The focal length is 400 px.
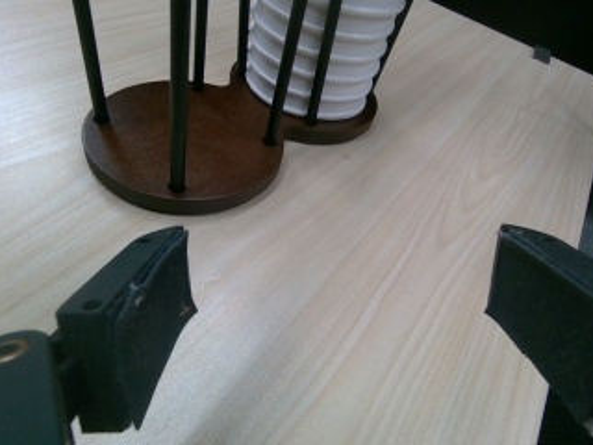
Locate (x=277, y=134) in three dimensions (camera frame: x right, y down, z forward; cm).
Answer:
(-1.1, -5.0, 22.8)

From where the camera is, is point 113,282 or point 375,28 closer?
point 113,282

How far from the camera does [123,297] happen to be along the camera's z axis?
70mm

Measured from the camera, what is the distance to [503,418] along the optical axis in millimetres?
166

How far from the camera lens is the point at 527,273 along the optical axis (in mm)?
81

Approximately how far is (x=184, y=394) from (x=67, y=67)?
0.730ft

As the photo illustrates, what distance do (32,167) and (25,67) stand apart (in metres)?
0.093

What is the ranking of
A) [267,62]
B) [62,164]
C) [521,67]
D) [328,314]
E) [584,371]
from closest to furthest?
[584,371], [328,314], [62,164], [267,62], [521,67]

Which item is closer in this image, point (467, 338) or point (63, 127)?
point (467, 338)

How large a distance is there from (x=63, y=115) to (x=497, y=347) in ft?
0.850

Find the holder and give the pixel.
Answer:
(188,139)

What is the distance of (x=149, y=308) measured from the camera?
0.078m

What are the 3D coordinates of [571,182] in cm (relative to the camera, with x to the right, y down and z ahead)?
(21.2, -3.1, 30.4)

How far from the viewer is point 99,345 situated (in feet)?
0.214

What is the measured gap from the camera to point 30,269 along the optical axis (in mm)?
164

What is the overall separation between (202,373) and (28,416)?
107mm

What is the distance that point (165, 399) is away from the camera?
14.3 cm

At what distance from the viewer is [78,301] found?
67mm
